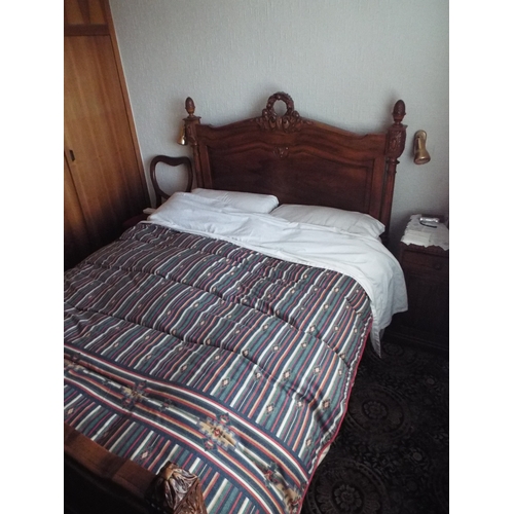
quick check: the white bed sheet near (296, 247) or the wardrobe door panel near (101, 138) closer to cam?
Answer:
The white bed sheet
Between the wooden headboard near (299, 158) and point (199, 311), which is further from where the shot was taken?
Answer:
The wooden headboard near (299, 158)
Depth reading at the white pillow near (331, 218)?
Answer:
2.72 m
